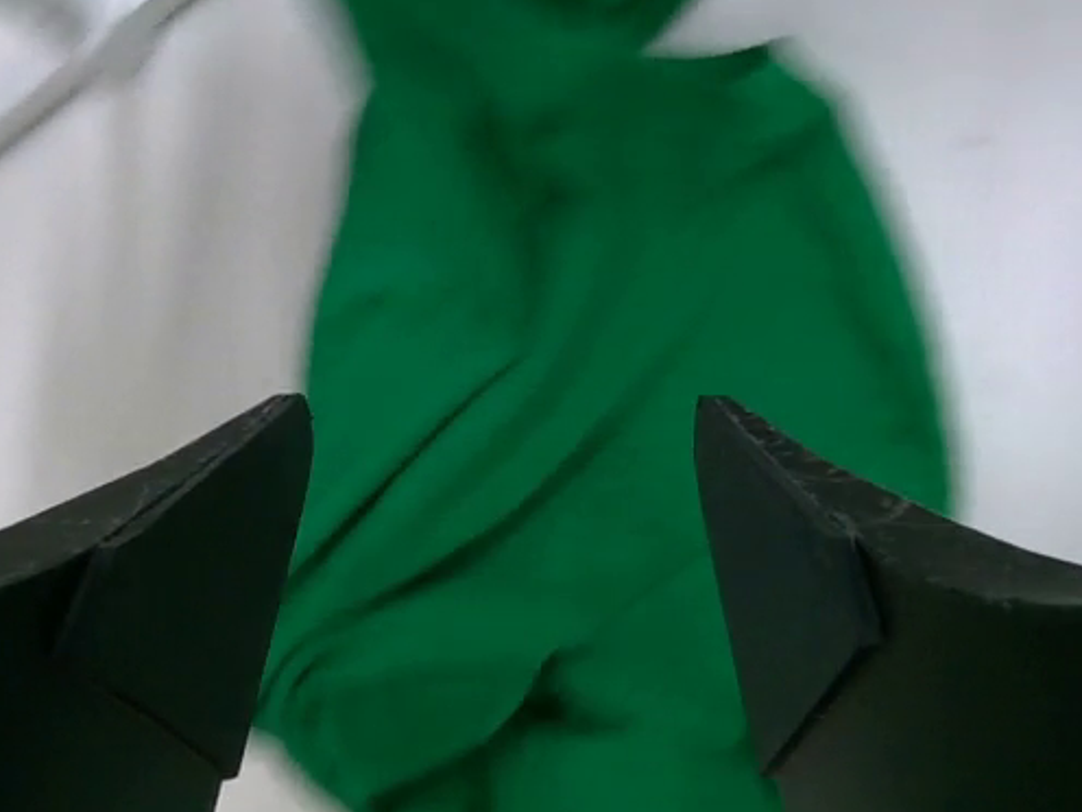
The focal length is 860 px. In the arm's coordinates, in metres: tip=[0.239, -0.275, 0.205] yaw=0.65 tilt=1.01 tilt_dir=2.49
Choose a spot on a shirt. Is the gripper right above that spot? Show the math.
Shirt: at (570, 332)
Going straight down, the gripper lands at: (713, 392)
Offset right in the image: about -0.045 m
Offset up in the image: about 0.022 m
Image right, in the arm's axes = (cos(yaw), sin(yaw)) = (cos(0.65), sin(0.65)) = (0.796, 0.605)
Image up, in the arm's axes = (-sin(yaw), cos(yaw)) = (-0.605, 0.796)
Move = offset right * image right + offset up * image up = -0.045 * (0.796, 0.605) + 0.022 * (-0.605, 0.796) = (-0.049, -0.010) m
Goal = tip + move = (0.239, -0.275) + (-0.049, -0.010) = (0.190, -0.285) m
Length of the move = sqrt((-0.049)^2 + (-0.010)^2) = 0.050 m
Lined up (within 0.02 m)? 0.050 >= 0.02, so no
